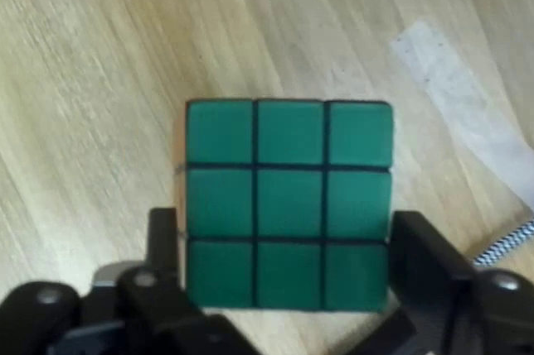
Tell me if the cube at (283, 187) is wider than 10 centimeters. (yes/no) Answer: no
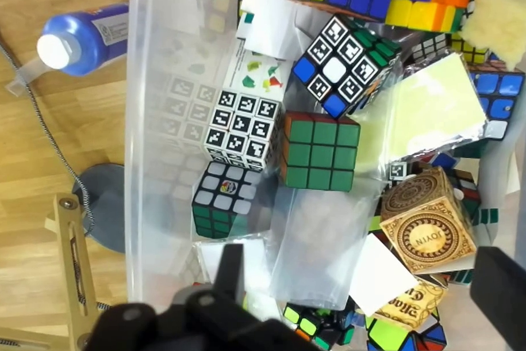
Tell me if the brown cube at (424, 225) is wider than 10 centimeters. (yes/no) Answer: no
